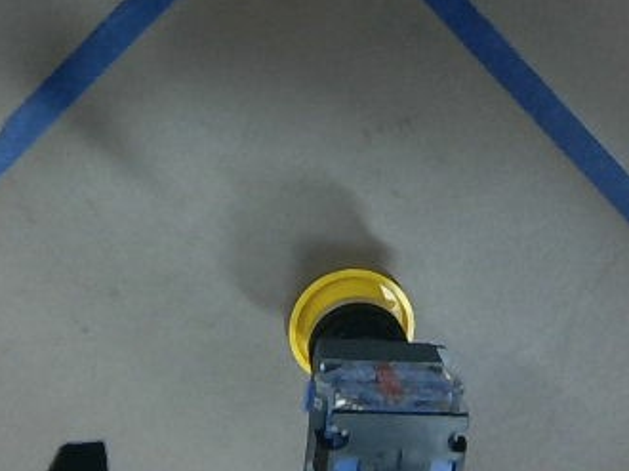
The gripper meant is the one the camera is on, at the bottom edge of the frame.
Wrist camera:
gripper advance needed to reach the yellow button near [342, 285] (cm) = 9
